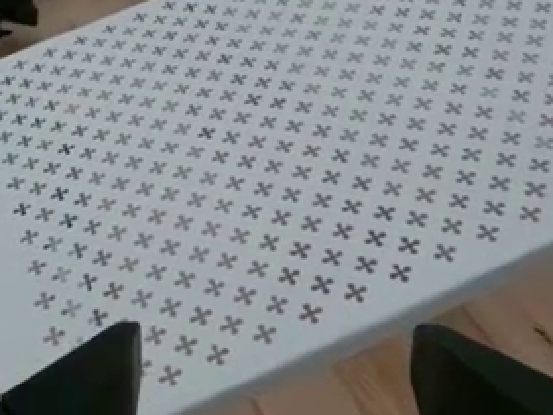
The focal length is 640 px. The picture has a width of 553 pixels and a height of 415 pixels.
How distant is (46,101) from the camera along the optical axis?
0.950 feet

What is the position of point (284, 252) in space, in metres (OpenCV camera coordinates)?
(0.002, 0.016, 0.221)

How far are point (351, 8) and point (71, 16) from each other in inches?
14.47

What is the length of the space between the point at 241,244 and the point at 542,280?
208 millimetres

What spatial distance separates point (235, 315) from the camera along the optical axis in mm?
207

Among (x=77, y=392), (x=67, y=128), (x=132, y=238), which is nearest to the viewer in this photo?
(x=77, y=392)

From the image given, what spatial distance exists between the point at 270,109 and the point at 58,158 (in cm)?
9.2

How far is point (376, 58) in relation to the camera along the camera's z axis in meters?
0.280

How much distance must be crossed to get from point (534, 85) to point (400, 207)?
0.256 ft

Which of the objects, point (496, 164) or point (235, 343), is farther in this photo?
point (496, 164)

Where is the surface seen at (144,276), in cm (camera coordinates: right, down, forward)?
(-4.7, 2.4, 22.1)

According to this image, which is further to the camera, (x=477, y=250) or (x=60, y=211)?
(x=60, y=211)

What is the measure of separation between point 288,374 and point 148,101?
144 millimetres

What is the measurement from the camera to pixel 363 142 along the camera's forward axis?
25.0 cm

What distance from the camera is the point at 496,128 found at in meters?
0.246

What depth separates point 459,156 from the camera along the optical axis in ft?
0.787

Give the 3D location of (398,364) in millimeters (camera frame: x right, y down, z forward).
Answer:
(63, 82, 336)

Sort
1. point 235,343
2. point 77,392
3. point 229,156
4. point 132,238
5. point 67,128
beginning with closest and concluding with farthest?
point 77,392
point 235,343
point 132,238
point 229,156
point 67,128

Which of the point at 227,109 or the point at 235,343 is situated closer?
the point at 235,343

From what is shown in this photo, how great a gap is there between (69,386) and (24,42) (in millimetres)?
561

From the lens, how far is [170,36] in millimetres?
312

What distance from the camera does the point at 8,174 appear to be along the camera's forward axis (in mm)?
263

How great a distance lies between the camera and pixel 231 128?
26.4cm
